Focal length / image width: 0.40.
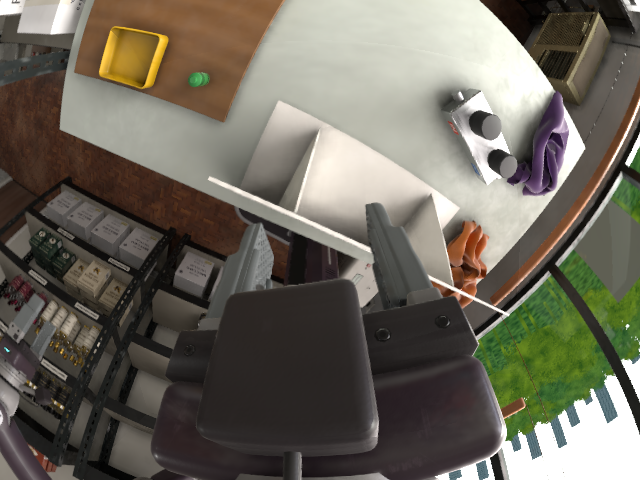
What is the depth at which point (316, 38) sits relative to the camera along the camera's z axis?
312mm

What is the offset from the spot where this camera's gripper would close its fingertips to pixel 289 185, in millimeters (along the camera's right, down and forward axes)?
(-52, -91, 282)

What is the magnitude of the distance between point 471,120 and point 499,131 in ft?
0.17

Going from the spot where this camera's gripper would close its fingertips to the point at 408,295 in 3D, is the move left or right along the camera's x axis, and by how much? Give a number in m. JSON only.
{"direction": "right", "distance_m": 0.034}

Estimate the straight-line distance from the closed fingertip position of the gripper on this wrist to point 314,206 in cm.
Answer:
33.6

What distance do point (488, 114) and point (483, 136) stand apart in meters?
0.04

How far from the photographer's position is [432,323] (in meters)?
0.06

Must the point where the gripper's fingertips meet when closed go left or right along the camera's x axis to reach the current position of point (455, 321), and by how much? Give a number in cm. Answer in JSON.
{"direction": "right", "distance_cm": 4.1}

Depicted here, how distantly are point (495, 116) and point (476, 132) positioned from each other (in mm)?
44

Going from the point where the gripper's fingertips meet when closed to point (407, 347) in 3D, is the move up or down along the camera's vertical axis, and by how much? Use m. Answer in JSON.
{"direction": "down", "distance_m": 0.033}

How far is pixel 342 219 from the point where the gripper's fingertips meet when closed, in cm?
35.3

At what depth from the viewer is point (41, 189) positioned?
4.103 feet

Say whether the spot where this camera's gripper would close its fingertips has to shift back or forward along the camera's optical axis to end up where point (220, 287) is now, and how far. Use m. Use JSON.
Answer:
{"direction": "back", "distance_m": 0.050}

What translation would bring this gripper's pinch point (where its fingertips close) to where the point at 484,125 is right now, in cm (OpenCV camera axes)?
(25.5, -17.1, 14.8)

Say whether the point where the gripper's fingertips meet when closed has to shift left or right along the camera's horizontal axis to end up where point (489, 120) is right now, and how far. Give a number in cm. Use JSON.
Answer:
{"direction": "right", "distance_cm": 26.3}

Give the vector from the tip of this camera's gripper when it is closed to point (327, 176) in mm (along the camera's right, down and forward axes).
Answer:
(16, -110, 294)

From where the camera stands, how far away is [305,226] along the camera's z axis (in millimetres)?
519

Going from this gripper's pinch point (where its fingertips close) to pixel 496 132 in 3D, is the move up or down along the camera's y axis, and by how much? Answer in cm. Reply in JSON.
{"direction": "up", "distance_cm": 16.5}

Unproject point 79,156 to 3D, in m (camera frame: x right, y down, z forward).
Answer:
(-1.709, -0.593, 1.157)

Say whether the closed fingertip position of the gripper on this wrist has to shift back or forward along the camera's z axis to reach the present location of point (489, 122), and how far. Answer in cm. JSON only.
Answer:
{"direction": "forward", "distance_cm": 14.4}
